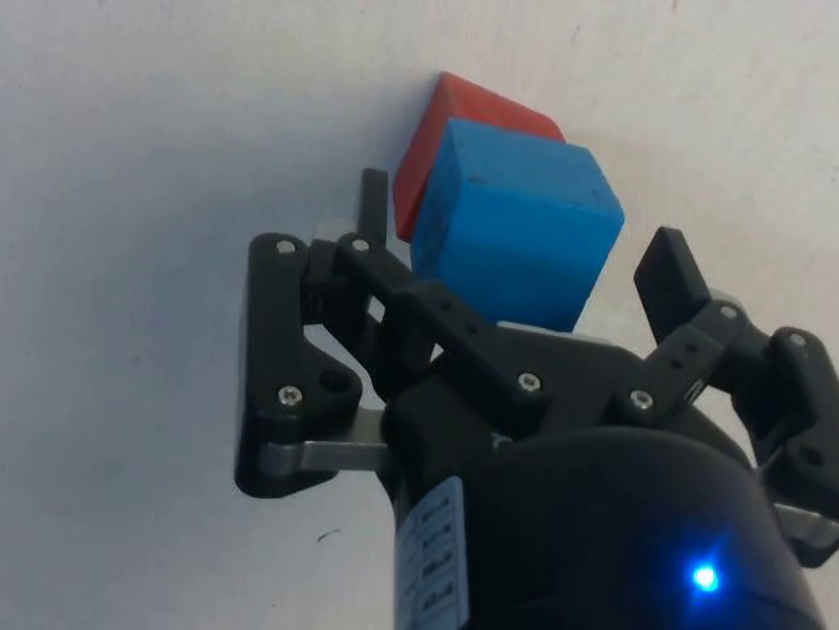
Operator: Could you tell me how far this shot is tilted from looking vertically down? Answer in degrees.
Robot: 34
